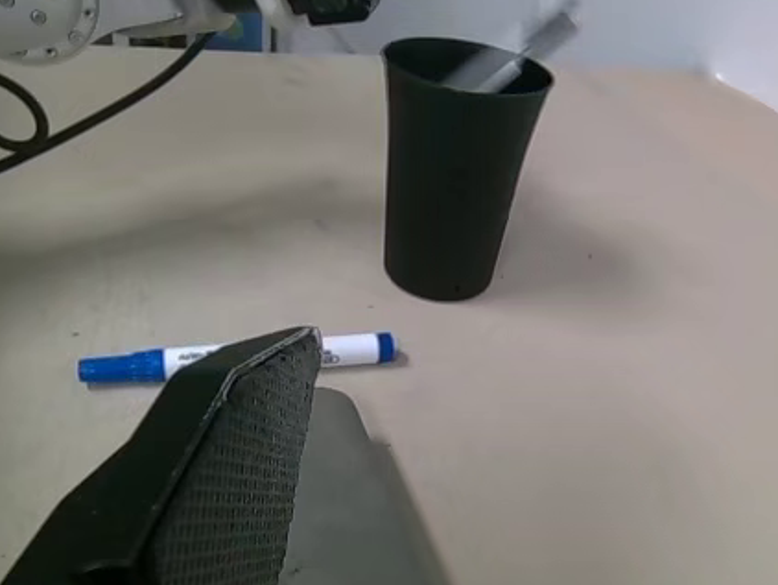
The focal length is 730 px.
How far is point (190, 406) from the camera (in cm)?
7.1
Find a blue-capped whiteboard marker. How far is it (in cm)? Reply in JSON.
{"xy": [367, 349], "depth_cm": 30.1}
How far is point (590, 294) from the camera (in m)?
0.379
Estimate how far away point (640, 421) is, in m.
0.299
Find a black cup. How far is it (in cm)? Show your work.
Pixel: (454, 211)
Opposite edges: (468, 43), (468, 298)
Apparent size = 298 - 43 = 255 px
True size ≈ 12.3 cm
Depth = focal length * true size / apparent size = 730 * 12.3 / 255 = 35.2 cm
